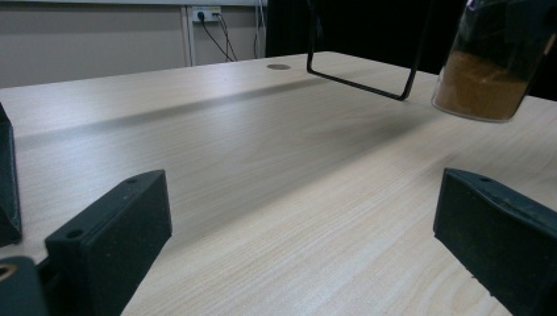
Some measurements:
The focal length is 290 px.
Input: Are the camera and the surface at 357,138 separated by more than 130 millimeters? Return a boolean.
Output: true
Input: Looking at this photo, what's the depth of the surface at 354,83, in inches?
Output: about 19.0 inches
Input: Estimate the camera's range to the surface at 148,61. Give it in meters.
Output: about 1.518 meters
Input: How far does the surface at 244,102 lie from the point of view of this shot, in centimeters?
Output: about 39.0 centimeters
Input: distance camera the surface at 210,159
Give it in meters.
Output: about 0.254 meters
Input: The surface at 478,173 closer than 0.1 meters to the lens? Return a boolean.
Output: false
